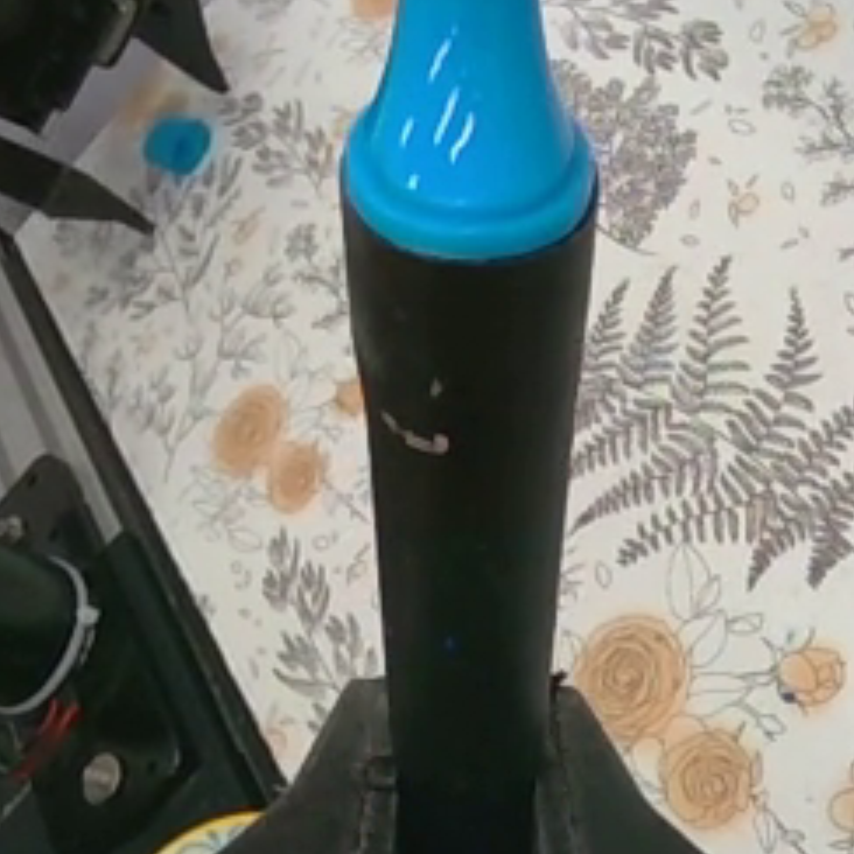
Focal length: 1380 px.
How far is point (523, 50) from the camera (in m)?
0.081
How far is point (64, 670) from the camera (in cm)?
52.9
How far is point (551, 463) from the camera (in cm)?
9.6
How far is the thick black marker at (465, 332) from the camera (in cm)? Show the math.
Real size ≈ 1.5 cm
Edges: (351, 332), (582, 332)
Size in pixels = 582 - 351 = 231 px
Distance from the camera = focal length × real size / size in pixels = 1380 × 1.5 / 231 = 9.0 cm
